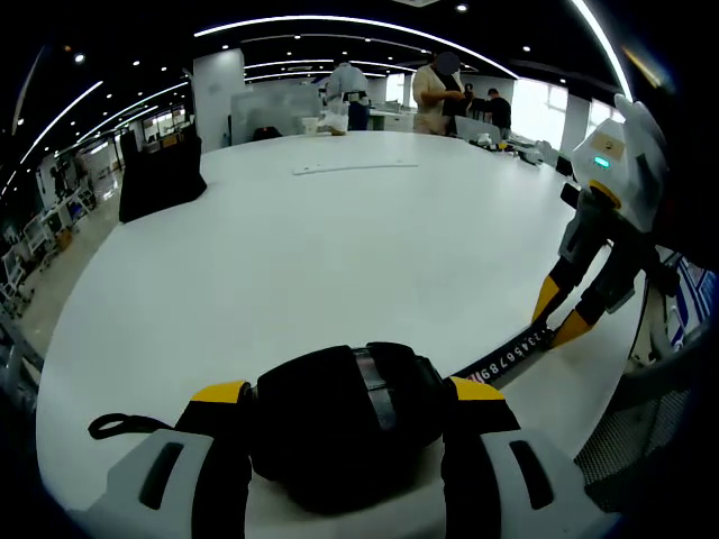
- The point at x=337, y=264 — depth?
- 9.5 inches
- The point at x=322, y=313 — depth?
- 7.6 inches
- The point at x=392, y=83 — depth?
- 188.7 inches
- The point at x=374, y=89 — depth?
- 194.0 inches
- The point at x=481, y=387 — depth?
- 3.3 inches
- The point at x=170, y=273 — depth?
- 8.7 inches
